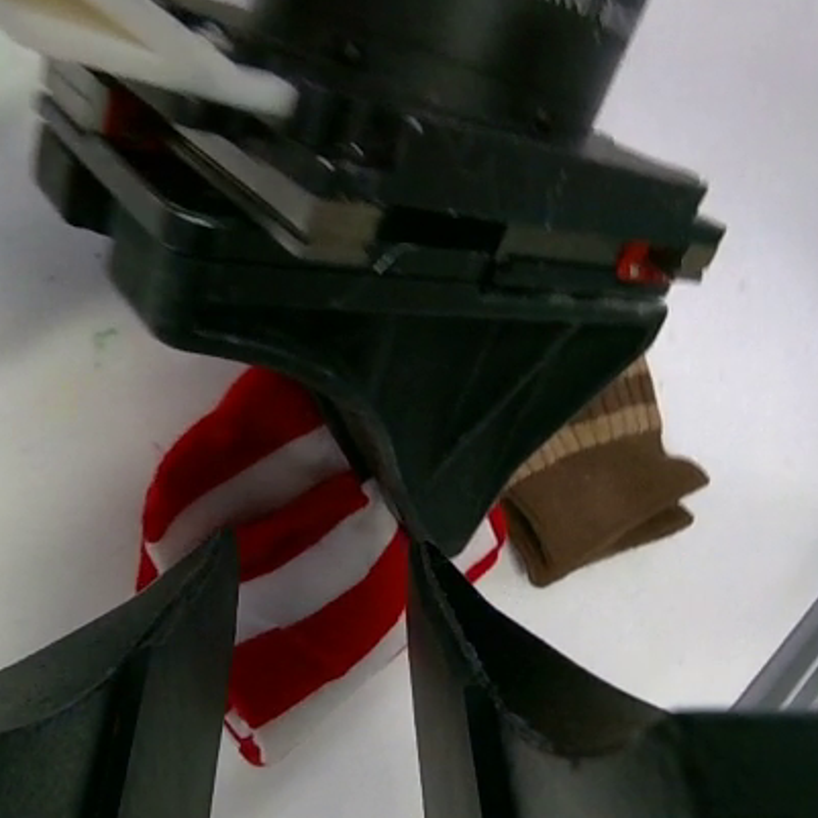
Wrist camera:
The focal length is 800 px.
> lateral offset of the red-and-white sock seen at column 262, row 470 from the gripper fingers?
Estimate: 1.5 centimeters left.
> lateral offset of the brown sock seen at column 602, row 490 from the gripper fingers?
Estimate: 8.2 centimeters right.
> How much reach is still needed along the approach axis to get level with the brown sock seen at column 602, row 490?
Still 6.8 centimeters.
> Ignoring left-right and up-down, how far ahead of the fingers along the gripper's axis is the red-and-white sock seen at column 262, row 470?
3.1 centimeters more.
